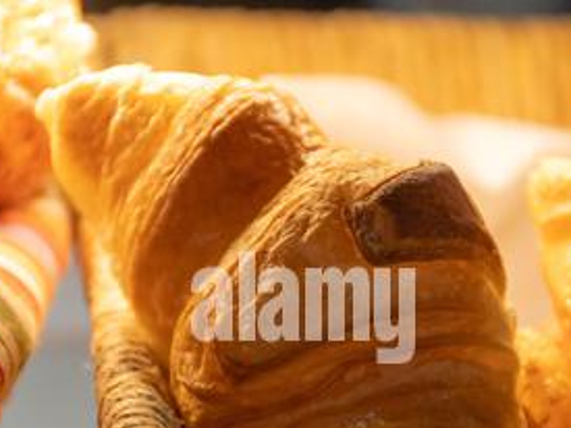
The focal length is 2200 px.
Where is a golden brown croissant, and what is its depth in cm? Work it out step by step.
Pixel: (349, 368)
Edge pixels: (175, 385), (503, 285)
Size in pixels = √((503 − 175)² + (385 − 285)²) = 343 px
True size ≈ 8.5 cm
Distance from the camera = focal length × true size ÷ size in pixels = 2200 × 8.5 ÷ 343 = 54.5 cm
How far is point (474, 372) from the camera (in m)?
0.547
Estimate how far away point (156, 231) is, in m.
0.584
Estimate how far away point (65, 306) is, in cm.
71.2
